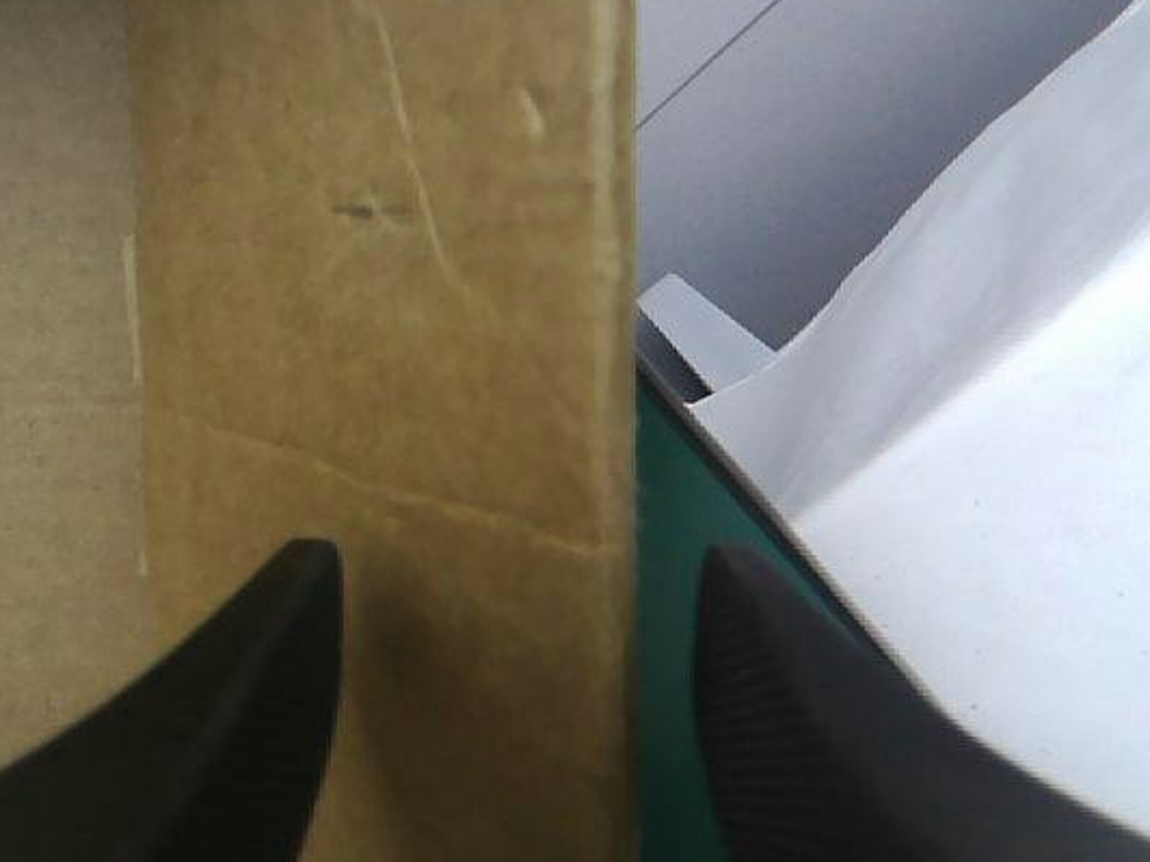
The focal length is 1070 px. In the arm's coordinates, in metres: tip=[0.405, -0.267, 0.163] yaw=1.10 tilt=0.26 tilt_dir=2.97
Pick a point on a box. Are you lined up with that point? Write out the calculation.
Box: at (400, 262)
Where the gripper would land: (517, 619)
Gap right in the picture: about -0.014 m
Gap up in the picture: about 0.040 m
Picture right, in the arm's axes = (cos(yaw), sin(yaw)) = (cos(1.10), sin(1.10)) = (0.454, 0.891)
Picture up, in the arm's axes = (-sin(yaw), cos(yaw)) = (-0.891, 0.454)
Move = gap right * picture right + gap up * picture up = -0.014 * (0.454, 0.891) + 0.040 * (-0.891, 0.454) = (-0.042, 0.006) m
Goal = tip + move = (0.405, -0.267) + (-0.042, 0.006) = (0.363, -0.261) m
Distance to move = sqrt((-0.042)^2 + 0.006^2) = 0.042 m
Lined up (within 0.02 m)? 0.042 >= 0.02, so no
